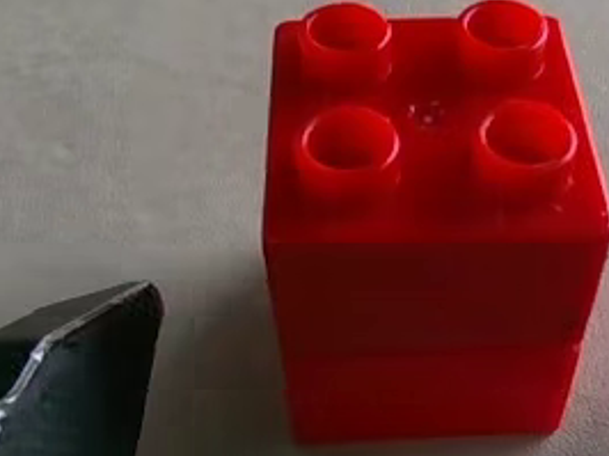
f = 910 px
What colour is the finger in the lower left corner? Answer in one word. Black
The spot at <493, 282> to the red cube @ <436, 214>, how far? 0.9 cm
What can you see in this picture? A red block with four round studs on top, apparently two toy bricks stacked together, sits on a grey surface with a dark gripper finger at the lower left.
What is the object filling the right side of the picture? It is a studded toy building block that looks like two bricks stacked together.
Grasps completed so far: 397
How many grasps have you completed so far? 397 grasps
